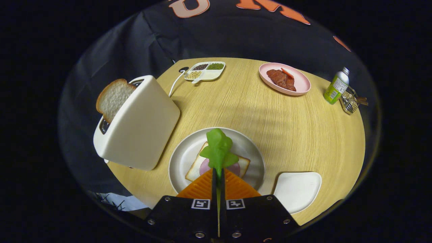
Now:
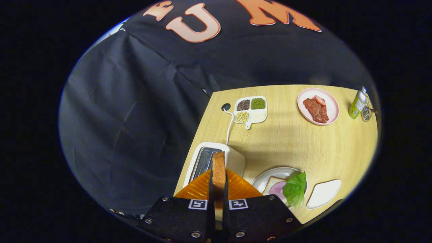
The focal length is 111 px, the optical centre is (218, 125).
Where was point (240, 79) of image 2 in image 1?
[210, 53]
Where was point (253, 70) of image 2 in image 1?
[225, 44]
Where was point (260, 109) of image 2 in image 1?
[215, 70]
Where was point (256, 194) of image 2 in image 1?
on the gripper
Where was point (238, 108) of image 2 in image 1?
[194, 69]
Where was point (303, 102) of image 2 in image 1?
[267, 71]
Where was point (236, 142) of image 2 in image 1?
[178, 98]
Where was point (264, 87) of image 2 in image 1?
[229, 58]
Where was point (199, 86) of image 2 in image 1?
[169, 56]
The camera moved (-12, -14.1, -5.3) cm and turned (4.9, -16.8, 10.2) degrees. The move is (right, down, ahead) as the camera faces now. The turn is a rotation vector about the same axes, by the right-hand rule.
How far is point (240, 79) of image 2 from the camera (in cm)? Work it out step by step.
Same point in image 1: (210, 53)
Lens distortion: too large to triangulate
Depth by eye ≈ 70.3 cm
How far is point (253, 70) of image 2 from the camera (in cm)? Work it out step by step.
Same point in image 1: (225, 44)
Lens distortion: too large to triangulate
Depth by eye ≈ 56.5 cm
